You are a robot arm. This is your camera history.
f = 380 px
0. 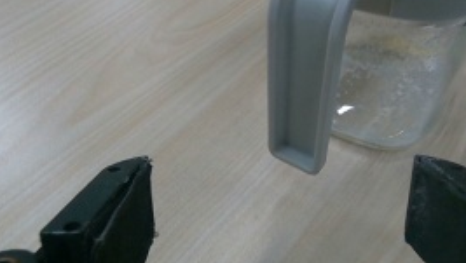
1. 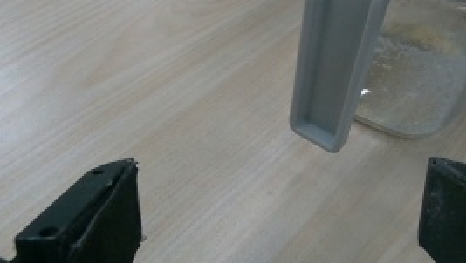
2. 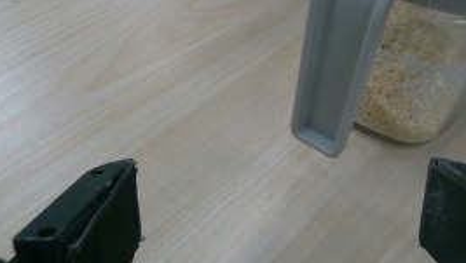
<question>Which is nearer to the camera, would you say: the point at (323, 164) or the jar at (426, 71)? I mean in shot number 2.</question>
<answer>The jar at (426, 71).</answer>
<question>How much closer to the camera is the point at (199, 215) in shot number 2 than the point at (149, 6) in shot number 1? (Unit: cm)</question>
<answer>9.4 centimeters.</answer>
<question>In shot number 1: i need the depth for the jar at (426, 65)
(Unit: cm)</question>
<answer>13.5 centimeters.</answer>
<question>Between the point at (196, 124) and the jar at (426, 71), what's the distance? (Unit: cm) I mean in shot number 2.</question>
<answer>10.2 centimeters.</answer>
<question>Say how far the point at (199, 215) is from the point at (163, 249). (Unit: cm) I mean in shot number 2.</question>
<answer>2.0 centimeters.</answer>
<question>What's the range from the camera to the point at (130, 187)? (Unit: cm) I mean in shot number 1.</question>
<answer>9.1 centimeters.</answer>
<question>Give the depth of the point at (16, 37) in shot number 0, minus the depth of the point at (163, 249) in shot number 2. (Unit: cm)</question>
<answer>12.2 centimeters.</answer>
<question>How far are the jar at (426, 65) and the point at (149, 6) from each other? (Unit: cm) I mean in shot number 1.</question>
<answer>17.4 centimeters.</answer>
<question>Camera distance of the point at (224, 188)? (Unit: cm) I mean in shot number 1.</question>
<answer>15.5 centimeters.</answer>
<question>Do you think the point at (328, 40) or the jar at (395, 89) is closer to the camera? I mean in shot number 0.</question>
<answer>The point at (328, 40).</answer>
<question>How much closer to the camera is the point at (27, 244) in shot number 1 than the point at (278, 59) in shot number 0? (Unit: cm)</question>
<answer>5.2 centimeters.</answer>
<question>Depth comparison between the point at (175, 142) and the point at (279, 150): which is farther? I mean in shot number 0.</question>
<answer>The point at (175, 142).</answer>
